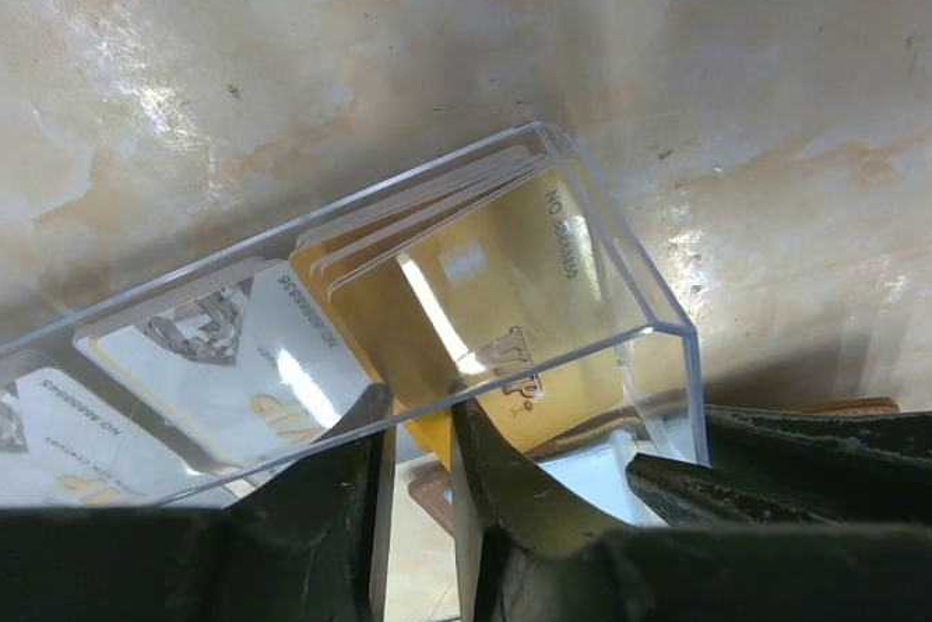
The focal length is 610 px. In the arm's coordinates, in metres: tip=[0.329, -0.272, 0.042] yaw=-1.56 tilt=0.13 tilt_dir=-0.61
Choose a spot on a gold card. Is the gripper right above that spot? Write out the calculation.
Gold card: at (475, 298)
Going straight down, the gripper lands at: (420, 404)
Gap right in the picture ~ 0.013 m
Gap up in the picture ~ 0.028 m
Picture right, in the arm's axes = (cos(yaw), sin(yaw)) = (cos(-1.56), sin(-1.56)) = (0.011, -1.000)
Picture up, in the arm's axes = (-sin(yaw), cos(yaw)) = (1.000, 0.011)
Move = gap right * picture right + gap up * picture up = 0.013 * (0.011, -1.000) + 0.028 * (1.000, 0.011) = (0.028, -0.013) m
Goal = tip + move = (0.329, -0.272) + (0.028, -0.013) = (0.357, -0.285) m
Length of the move = sqrt(0.028**2 + (-0.013)**2) = 0.031 m
Lined up (within 0.02 m)? 0.031 >= 0.02, so no
